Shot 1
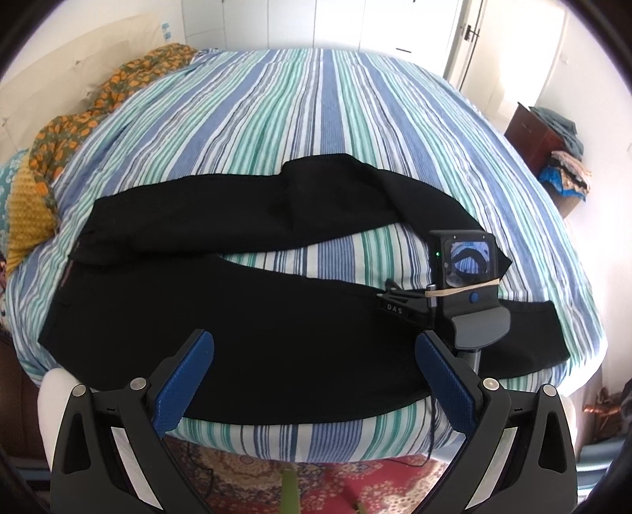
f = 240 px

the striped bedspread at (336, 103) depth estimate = 60 cm
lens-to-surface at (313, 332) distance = 27 cm
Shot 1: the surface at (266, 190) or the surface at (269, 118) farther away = The surface at (269, 118)
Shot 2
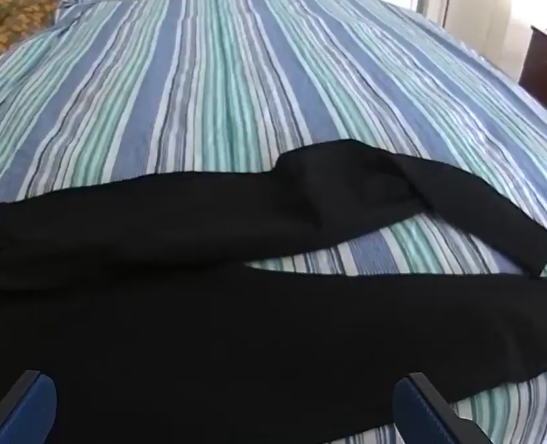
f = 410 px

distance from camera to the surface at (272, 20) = 121 cm
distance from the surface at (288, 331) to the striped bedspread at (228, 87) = 59 cm
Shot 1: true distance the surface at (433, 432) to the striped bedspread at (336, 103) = 77 cm
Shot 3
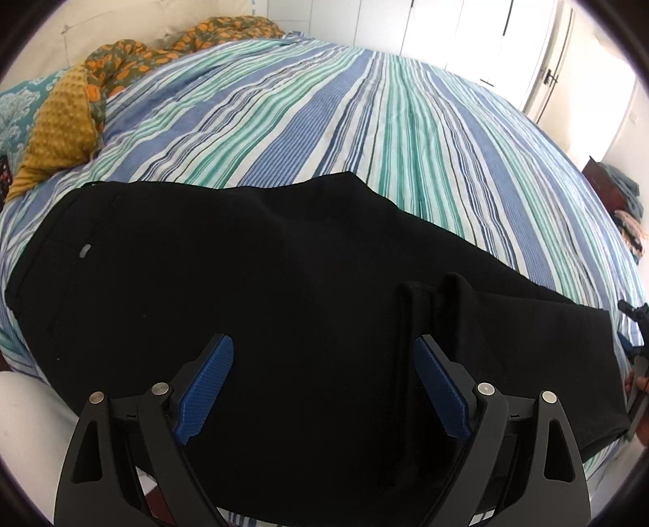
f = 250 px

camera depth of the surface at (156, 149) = 26 cm
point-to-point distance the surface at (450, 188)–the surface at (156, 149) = 39 cm
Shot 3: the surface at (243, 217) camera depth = 16 cm
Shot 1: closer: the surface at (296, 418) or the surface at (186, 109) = The surface at (296, 418)
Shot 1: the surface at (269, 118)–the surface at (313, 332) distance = 53 cm
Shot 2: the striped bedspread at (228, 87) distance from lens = 81 cm
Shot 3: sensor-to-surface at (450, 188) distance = 27 cm
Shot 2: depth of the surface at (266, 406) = 32 cm
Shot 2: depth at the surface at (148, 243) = 44 cm
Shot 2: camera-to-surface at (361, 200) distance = 55 cm
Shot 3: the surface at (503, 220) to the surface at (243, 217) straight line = 30 cm
